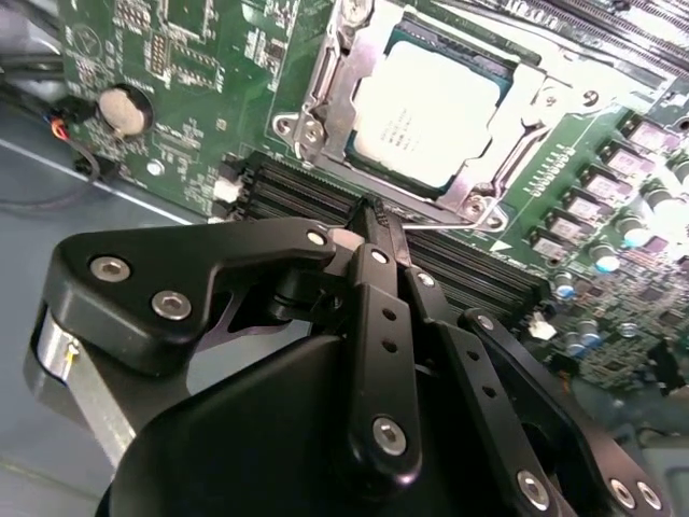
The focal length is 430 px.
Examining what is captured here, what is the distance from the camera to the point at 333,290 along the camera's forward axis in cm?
11.8

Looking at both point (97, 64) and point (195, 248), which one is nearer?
point (195, 248)

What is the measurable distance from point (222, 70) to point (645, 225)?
0.172 metres

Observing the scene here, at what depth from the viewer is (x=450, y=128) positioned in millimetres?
150

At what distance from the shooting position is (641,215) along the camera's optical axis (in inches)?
6.34

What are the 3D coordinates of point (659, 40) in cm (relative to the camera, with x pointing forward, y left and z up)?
(12.6, -9.4, 6.4)

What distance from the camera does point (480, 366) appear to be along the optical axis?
0.094 m

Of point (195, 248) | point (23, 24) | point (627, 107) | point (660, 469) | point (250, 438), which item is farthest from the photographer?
point (23, 24)

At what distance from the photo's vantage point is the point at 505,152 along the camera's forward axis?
153 millimetres

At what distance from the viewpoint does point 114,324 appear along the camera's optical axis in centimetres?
6.8

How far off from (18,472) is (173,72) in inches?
5.71

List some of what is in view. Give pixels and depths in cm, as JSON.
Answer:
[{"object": "green motherboard", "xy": [163, 55], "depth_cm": 16.5}, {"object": "small square silvery cpu", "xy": [431, 113], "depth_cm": 14.8}]

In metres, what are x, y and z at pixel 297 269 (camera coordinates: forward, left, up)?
(0.113, 0.012, -0.004)

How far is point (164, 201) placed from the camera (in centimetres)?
21.0

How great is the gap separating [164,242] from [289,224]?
0.124 ft

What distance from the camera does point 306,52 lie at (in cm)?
15.2

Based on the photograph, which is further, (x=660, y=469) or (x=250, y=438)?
(x=660, y=469)

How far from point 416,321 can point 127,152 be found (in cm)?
16.2
